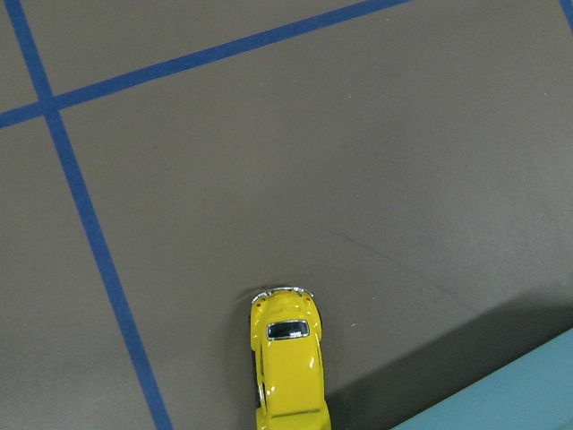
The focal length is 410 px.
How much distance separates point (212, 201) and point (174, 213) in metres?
0.027

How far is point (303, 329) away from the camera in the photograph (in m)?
0.256

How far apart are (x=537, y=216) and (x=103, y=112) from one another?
320 millimetres

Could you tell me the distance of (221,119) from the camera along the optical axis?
28.7 cm

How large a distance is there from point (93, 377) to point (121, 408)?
2.7cm

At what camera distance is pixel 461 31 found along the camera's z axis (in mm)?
311

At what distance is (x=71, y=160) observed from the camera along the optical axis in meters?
0.274

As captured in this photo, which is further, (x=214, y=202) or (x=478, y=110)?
(x=478, y=110)

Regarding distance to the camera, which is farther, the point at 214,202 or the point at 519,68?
the point at 519,68

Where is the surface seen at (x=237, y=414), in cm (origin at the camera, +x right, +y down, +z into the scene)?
(-3.2, 13.4, 27.7)

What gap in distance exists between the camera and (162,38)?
0.935 feet

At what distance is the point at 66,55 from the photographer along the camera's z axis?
277 millimetres

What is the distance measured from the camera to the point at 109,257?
0.274 metres

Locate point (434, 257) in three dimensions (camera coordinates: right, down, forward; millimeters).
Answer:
(108, 31, 300)

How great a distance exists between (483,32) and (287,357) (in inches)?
10.89

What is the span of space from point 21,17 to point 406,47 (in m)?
0.267

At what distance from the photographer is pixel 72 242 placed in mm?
272

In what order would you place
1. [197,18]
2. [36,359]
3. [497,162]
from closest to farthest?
[36,359], [197,18], [497,162]

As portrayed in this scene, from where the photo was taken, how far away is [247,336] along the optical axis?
282mm

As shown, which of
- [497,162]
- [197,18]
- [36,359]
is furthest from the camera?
[497,162]

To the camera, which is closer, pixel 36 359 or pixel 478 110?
pixel 36 359

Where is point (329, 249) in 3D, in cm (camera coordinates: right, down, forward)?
(3.1, 2.5, 29.1)

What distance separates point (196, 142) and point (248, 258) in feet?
0.285
